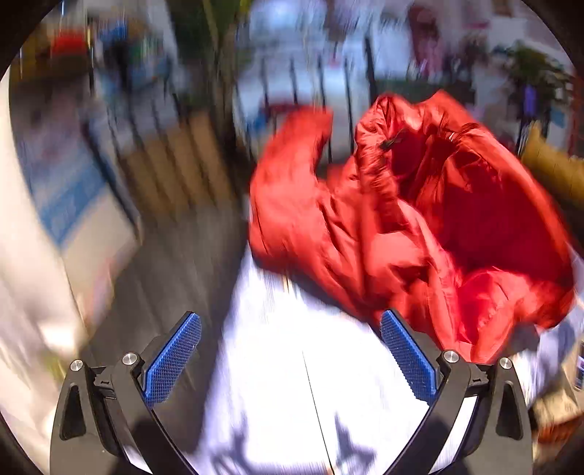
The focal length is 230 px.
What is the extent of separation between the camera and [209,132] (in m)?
0.809

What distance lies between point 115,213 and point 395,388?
1.181 meters

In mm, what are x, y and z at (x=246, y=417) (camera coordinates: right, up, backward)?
(-57, -216, -216)

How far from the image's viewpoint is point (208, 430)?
0.201 metres

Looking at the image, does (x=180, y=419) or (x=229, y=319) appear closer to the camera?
(x=180, y=419)

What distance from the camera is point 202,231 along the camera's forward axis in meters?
0.394

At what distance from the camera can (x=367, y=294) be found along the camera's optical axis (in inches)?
10.81

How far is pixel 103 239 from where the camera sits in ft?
2.289

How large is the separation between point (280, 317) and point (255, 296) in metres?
0.063

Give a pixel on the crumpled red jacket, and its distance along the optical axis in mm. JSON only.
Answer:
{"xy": [420, 227], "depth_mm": 242}

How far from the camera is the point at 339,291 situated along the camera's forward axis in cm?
29.8

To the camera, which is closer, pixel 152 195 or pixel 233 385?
pixel 233 385

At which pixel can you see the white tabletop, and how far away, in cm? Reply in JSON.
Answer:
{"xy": [277, 384], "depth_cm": 25.2}

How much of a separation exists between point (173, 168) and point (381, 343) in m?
1.010

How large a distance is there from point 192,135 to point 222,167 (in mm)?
205

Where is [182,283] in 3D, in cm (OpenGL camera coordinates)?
(-16.8, -5.9, -31.3)

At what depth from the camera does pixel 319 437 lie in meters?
0.188

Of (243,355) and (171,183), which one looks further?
(171,183)

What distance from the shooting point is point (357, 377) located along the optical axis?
9.49 inches
